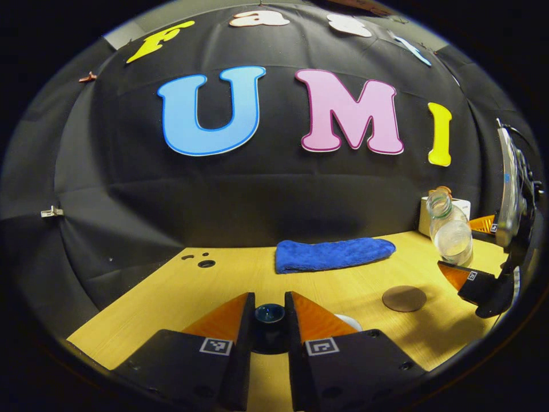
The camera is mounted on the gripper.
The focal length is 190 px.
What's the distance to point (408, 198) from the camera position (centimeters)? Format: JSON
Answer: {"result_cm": 53.8}
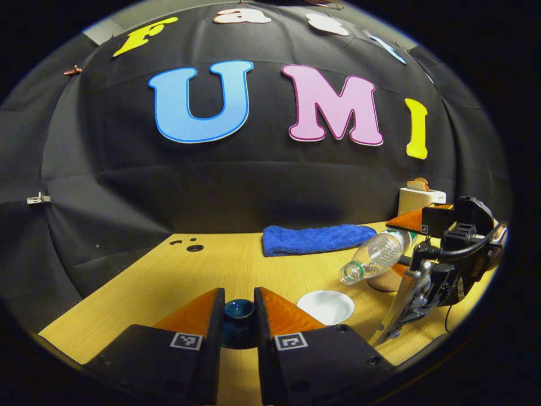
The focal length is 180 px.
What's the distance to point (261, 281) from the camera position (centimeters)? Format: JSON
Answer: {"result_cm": 34.4}
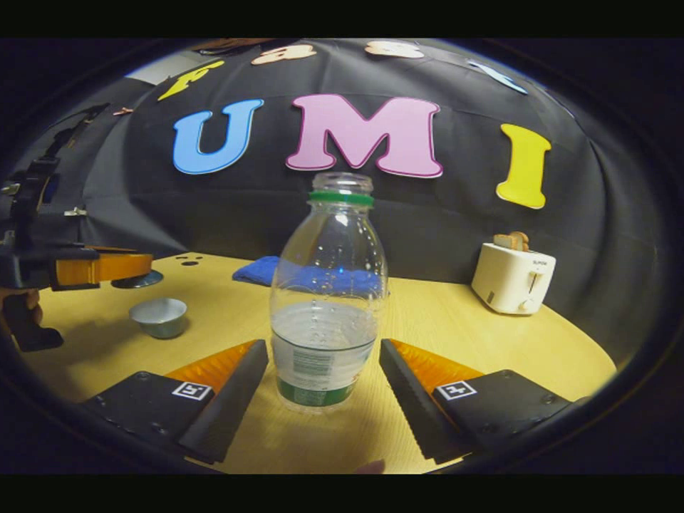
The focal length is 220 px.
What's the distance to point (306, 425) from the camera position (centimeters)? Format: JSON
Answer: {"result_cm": 11.5}
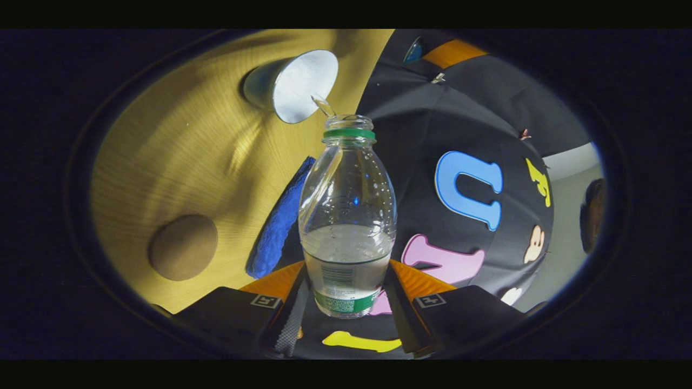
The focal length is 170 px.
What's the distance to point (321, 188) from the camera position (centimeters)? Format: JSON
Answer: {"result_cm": 9.9}
